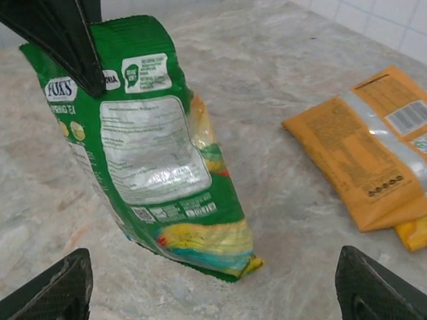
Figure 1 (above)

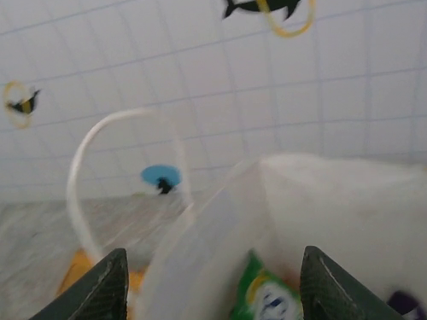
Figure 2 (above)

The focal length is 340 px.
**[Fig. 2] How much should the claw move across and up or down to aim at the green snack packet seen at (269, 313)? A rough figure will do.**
2 inches to the right, 7 inches down

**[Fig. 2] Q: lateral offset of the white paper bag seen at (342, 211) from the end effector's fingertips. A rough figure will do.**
4 inches to the right

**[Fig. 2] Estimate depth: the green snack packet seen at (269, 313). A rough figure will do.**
11 inches

